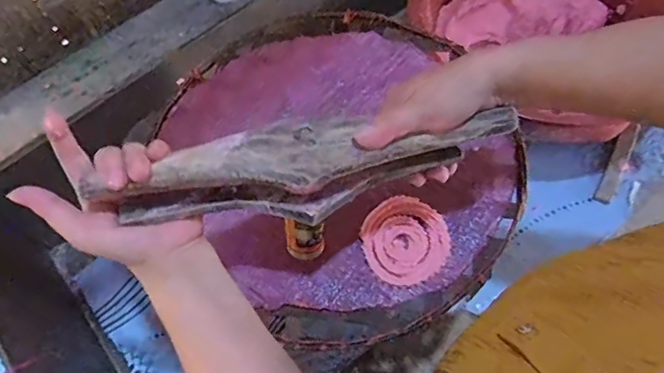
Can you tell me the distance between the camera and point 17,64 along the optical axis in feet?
2.356

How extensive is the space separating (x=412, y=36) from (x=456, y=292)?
297mm

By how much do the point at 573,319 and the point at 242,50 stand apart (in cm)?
45.2

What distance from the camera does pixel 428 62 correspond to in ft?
1.809

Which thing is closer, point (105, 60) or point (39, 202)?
point (39, 202)

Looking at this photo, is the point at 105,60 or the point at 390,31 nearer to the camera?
the point at 390,31

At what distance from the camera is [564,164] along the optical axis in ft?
2.377

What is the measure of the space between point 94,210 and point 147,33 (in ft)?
1.583

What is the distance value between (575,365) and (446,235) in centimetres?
17.4

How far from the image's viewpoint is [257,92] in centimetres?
55.6

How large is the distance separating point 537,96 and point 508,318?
169mm

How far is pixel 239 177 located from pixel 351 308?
0.170 meters

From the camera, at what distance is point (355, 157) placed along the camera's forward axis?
35.3 centimetres

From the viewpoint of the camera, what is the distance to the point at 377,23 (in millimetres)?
585

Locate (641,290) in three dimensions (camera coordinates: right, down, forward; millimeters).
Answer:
(190, 64, 305)

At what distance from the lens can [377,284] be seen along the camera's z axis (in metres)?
0.448

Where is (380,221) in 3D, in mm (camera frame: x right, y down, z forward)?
(46, 33, 470)

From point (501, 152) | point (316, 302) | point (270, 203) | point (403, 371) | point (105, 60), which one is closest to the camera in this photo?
point (270, 203)

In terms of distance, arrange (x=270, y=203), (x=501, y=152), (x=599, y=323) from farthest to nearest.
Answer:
(x=501, y=152), (x=270, y=203), (x=599, y=323)

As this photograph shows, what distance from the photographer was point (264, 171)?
13.61 inches

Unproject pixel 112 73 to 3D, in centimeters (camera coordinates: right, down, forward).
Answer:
(-32.4, -16.7, 73.3)

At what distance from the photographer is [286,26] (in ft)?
1.991

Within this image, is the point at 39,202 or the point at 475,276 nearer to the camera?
the point at 39,202
